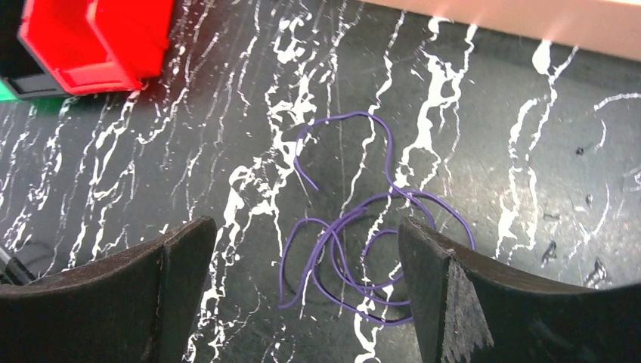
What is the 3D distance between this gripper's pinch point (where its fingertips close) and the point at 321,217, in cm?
8.6

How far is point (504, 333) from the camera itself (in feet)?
0.21

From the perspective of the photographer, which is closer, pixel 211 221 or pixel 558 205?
pixel 211 221

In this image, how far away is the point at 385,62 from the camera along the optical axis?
231 mm

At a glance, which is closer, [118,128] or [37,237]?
[118,128]

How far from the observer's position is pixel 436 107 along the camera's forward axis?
211 mm

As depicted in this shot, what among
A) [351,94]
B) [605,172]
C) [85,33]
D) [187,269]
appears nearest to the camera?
[187,269]

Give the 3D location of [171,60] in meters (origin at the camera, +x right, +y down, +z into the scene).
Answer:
(-0.157, -0.130, 0.340)

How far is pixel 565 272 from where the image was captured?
6.60 inches

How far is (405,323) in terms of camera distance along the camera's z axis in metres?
0.20

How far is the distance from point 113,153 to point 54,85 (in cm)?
10.9

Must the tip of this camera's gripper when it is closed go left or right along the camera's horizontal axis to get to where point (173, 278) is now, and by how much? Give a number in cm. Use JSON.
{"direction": "left", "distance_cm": 4.0}

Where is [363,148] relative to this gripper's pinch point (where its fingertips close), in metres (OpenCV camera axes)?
(0.037, -0.043, 0.080)

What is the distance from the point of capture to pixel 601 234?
16.4 centimetres

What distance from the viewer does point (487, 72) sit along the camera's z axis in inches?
7.88

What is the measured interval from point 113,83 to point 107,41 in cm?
4.8

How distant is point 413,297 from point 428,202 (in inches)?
3.57

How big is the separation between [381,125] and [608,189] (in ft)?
0.42

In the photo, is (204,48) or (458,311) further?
(204,48)

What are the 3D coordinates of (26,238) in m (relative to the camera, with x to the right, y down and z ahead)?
(-0.379, 0.069, 0.417)

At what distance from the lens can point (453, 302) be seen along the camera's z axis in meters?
0.09

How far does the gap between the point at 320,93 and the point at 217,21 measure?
0.15m

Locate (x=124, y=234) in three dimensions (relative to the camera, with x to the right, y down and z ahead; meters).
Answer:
(-0.200, 0.051, 0.330)

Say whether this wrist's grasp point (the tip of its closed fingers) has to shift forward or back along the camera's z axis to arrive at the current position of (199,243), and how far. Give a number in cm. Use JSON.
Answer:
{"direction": "back", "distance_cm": 2.0}

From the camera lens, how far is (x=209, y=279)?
0.893ft

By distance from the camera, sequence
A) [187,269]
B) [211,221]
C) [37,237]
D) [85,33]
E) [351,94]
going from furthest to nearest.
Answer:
[37,237] → [85,33] → [351,94] → [211,221] → [187,269]

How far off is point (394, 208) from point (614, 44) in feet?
0.47
